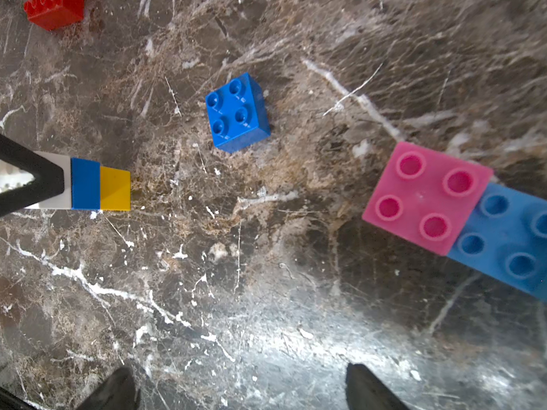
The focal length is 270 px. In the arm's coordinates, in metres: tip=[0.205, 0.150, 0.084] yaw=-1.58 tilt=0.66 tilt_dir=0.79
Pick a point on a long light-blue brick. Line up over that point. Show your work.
Long light-blue brick: at (534, 247)
Spot straight below the gripper: (303, 315)
Gap right in the picture: about 0.094 m
Gap up in the picture: about 0.045 m
Picture right, in the arm's axes = (cos(yaw), sin(yaw)) = (cos(-1.58), sin(-1.58)) = (-0.009, -1.000)
Picture up, in the arm's axes = (-sin(yaw), cos(yaw)) = (1.000, -0.009)
Move = gap right * picture right + gap up * picture up = 0.094 * (-0.009, -1.000) + 0.045 * (1.000, -0.009) = (0.044, -0.094) m
New position = tip + move = (0.205, 0.150) + (0.044, -0.094) = (0.249, 0.056) m
Distance to move = sqrt(0.044^2 + (-0.094)^2) = 0.104 m
Lined up before moving (within 0.02 m)? 0.104 >= 0.02, so no
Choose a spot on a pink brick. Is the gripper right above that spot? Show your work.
Pink brick: at (426, 195)
Spot straight below the gripper: (303, 315)
Gap right in the picture: about 0.057 m
Gap up in the picture: about 0.063 m
Picture right, in the arm's axes = (cos(yaw), sin(yaw)) = (cos(-1.58), sin(-1.58)) = (-0.009, -1.000)
Picture up, in the arm's axes = (-sin(yaw), cos(yaw)) = (1.000, -0.009)
Move = gap right * picture right + gap up * picture up = 0.057 * (-0.009, -1.000) + 0.063 * (1.000, -0.009) = (0.062, -0.058) m
New position = tip + move = (0.205, 0.150) + (0.062, -0.058) = (0.267, 0.092) m
Distance to move = sqrt(0.062^2 + (-0.058)^2) = 0.085 m
Lined up (within 0.02 m)? 0.085 >= 0.02, so no
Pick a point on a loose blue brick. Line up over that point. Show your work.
Loose blue brick: at (238, 112)
Spot straight below the gripper: (303, 315)
Gap right in the picture: about -0.031 m
Gap up in the picture: about 0.112 m
Picture right, in the arm's axes = (cos(yaw), sin(yaw)) = (cos(-1.58), sin(-1.58)) = (-0.009, -1.000)
Picture up, in the arm's axes = (-sin(yaw), cos(yaw)) = (1.000, -0.009)
Move = gap right * picture right + gap up * picture up = -0.031 * (-0.009, -1.000) + 0.112 * (1.000, -0.009) = (0.112, 0.030) m
New position = tip + move = (0.205, 0.150) + (0.112, 0.030) = (0.317, 0.180) m
Distance to move = sqrt(0.112^2 + 0.030^2) = 0.116 m
Lined up before moving (within 0.02 m)? 0.116 >= 0.02, so no
